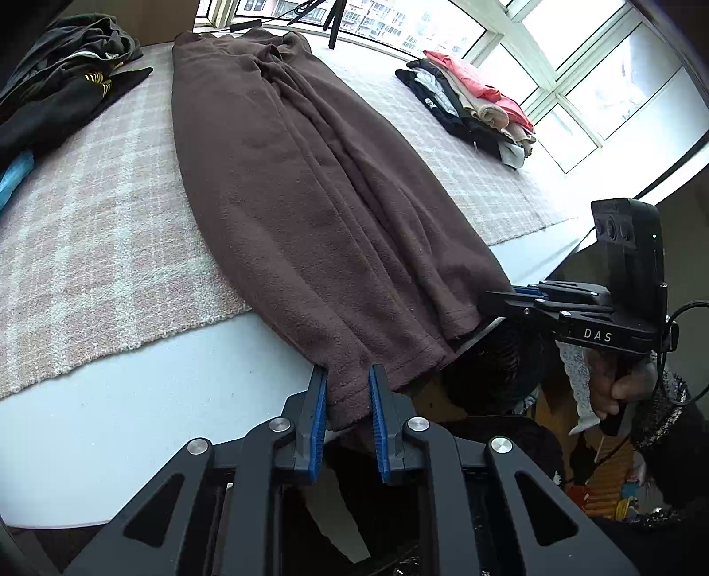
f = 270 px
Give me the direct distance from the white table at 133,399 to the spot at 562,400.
122.8 centimetres
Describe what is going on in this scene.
A long brown garment lies across a white table covered with a pale checked cloth, with its lower end near the open jaws of a gripper. A pile of folded clothes and a heap of dark clothing are also on the table, next to large windows. On the right, a hand holds another black gripper at the garment's edge.
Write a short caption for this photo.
Two grippers handling brown clothing by a window
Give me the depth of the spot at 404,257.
18.2 centimetres
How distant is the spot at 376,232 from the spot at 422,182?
8.2 centimetres
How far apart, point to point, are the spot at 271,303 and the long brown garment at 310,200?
7.1 centimetres
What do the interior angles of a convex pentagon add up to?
The interior angles of a convex pentagon add up to 540 degrees.
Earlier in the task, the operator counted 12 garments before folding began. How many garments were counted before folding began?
12 garments
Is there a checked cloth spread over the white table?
Yes, there is.
